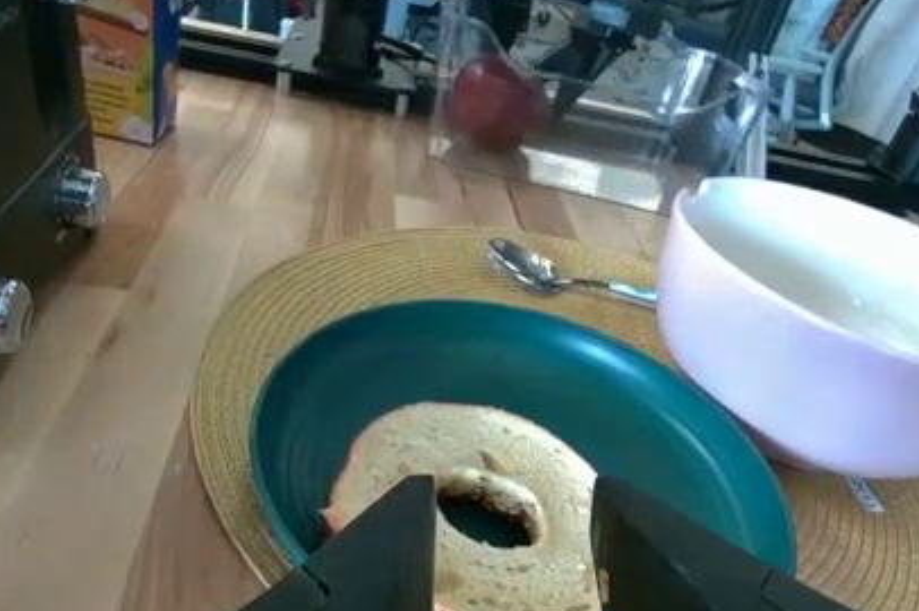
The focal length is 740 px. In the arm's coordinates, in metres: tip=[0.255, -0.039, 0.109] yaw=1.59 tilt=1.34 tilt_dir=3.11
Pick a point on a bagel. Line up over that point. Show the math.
Bagel: pixel (514, 594)
Going straight down, the gripper lands: below the image
Offset right in the image ≈ 0.026 m
Offset up in the image ≈ 0.070 m
Image right, in the arm's axes = (cos(yaw), sin(yaw)) = (cos(1.59), sin(1.59)) = (-0.019, 1.000)
Image up, in the arm's axes = (-sin(yaw), cos(yaw)) = (-1.000, -0.019)
Move = offset right × image right + offset up × image up = 0.026 × (-0.019, 1.000) + 0.070 × (-1.000, -0.019) = (-0.070, 0.025) m
Goal = tip + move = (0.255, -0.039) + (-0.070, 0.025) = (0.185, -0.014) m
Distance to move = √((-0.070)² + 0.025²) = 0.074 m
Lined up to begin with (within 0.02 m)? 0.074 ≥ 0.02, so no
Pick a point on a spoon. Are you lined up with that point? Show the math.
Spoon: pixel (521, 261)
Going straight down, the gripper lands: below the image
Offset right in the image ≈ 0.048 m
Offset up in the image ≈ 0.329 m
Image right, in the arm's axes = (cos(yaw), sin(yaw)) = (cos(1.59), sin(1.59)) = (-0.019, 1.000)
Image up, in the arm's axes = (-sin(yaw), cos(yaw)) = (-1.000, -0.019)
Move = offset right × image right + offset up × image up = 0.048 × (-0.019, 1.000) + 0.329 × (-1.000, -0.019) = (-0.330, 0.042) m
Goal = tip + move = (0.255, -0.039) + (-0.330, 0.042) = (-0.075, 0.003) m
Distance to move = √((-0.330)² + 0.042²) = 0.333 m
Lined up (within 0.02 m)? 0.333 ≥ 0.02, so no
